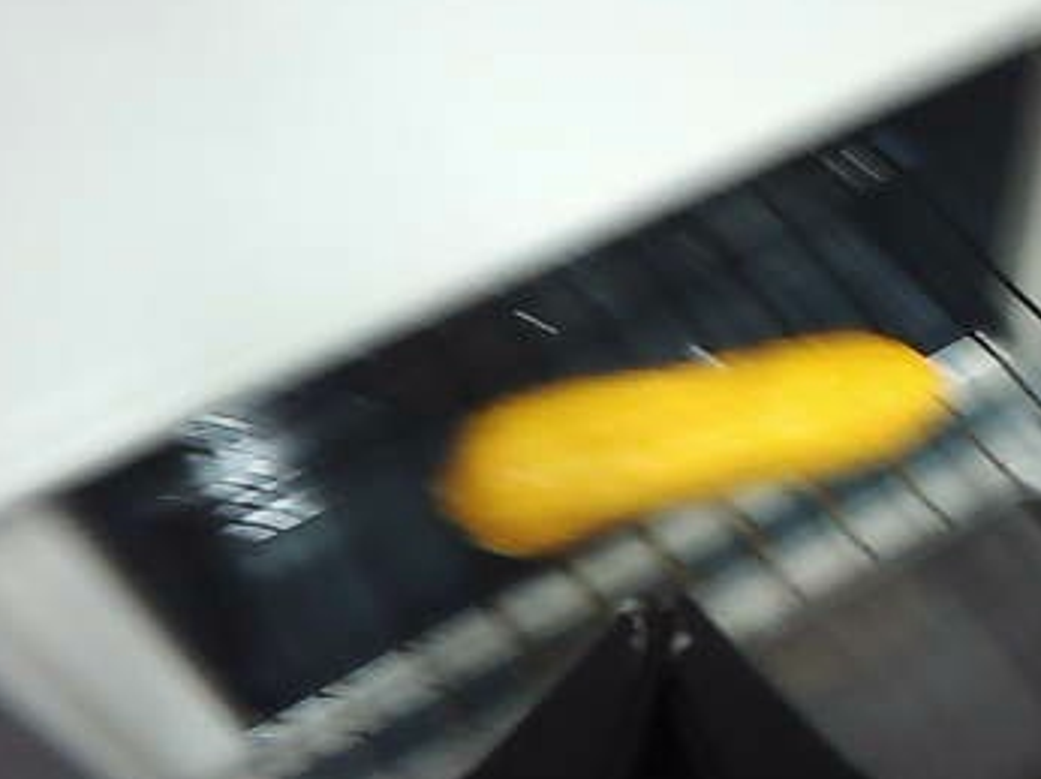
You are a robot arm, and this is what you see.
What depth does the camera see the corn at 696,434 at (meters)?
0.349 m

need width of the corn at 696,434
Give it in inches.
1.5 in

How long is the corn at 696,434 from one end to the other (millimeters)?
137 mm

